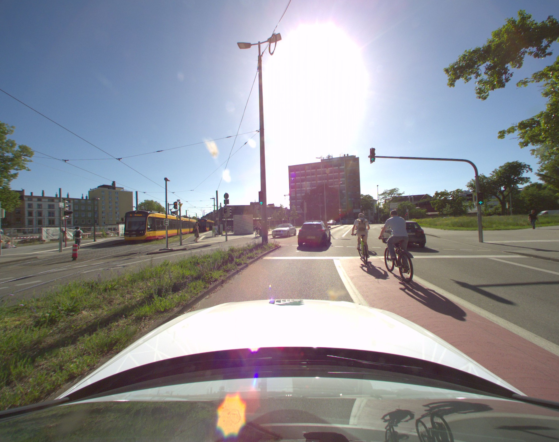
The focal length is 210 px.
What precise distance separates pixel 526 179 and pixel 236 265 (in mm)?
56800

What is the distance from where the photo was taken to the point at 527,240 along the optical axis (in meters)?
12.6

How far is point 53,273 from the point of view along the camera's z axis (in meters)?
7.56

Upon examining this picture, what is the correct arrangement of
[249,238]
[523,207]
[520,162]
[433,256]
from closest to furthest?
[433,256], [249,238], [520,162], [523,207]

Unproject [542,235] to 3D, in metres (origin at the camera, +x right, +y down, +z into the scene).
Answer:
(17.50, 1.07, 14.14)

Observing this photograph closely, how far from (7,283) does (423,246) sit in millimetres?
16870

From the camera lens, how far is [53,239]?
2797 cm

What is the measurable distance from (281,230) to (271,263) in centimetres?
1342

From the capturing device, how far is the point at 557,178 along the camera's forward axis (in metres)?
11.0

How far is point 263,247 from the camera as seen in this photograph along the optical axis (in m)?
10.8

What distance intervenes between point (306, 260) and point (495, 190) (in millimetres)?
53325

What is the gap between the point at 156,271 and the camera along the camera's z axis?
5510mm

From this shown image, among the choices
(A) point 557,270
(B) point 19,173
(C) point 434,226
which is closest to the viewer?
(A) point 557,270

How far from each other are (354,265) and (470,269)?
343cm

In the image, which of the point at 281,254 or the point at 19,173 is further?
the point at 19,173

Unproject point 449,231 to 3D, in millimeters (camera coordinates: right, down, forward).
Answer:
(16742, 1169, 21074)

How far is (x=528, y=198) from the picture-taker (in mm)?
74611

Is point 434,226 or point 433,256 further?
point 434,226

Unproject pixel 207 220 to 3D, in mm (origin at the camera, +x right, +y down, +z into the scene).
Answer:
(-19361, 218, 53547)

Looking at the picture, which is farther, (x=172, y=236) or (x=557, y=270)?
(x=172, y=236)

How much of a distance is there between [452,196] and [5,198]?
116014mm

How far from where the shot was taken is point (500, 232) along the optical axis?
58.1 feet

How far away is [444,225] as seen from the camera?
93.4 feet
